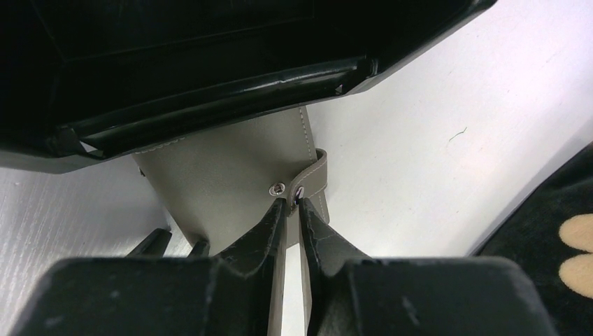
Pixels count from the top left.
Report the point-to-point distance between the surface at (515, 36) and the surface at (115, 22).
23.1 centimeters

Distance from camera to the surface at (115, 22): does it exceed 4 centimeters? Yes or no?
yes

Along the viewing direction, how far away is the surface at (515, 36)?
19.8 centimeters

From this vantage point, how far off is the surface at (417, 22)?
8.7 centimeters

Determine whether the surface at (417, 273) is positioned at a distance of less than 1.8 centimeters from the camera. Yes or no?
no

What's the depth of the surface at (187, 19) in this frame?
11.3 centimeters

